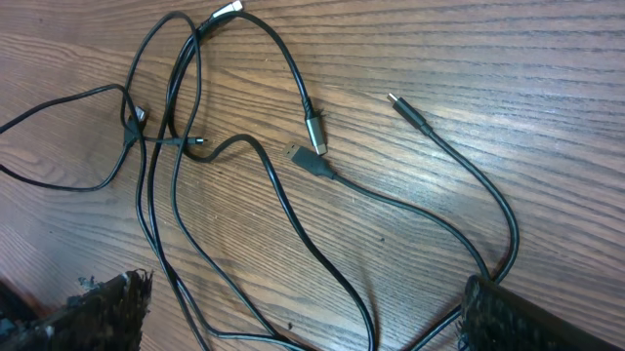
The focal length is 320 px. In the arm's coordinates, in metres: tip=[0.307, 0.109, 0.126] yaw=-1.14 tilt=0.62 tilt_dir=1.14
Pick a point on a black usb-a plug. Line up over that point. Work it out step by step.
Black usb-a plug: pixel (305, 157)
Spot straight below the gripper: (395, 229)
Gap right in the picture ≈ -0.066 m
Gap up in the picture ≈ 0.051 m
Picture right, in the arm's axes = (cos(yaw), sin(yaw)) = (cos(-1.14), sin(-1.14)) = (0.418, -0.909)
Picture up, in the arm's axes = (-sin(yaw), cos(yaw)) = (0.909, 0.418)
Move = gap right · picture right + gap up · picture up = -0.066 · (0.418, -0.909) + 0.051 · (0.909, 0.418) = (0.019, 0.081) m
Target = tip + move = (0.307, 0.109) + (0.019, 0.081) = (0.326, 0.190) m
Length of the move = √(0.019² + 0.081²) = 0.083 m
Lined up to begin with (within 0.02 m)? 0.083 ≥ 0.02, so no
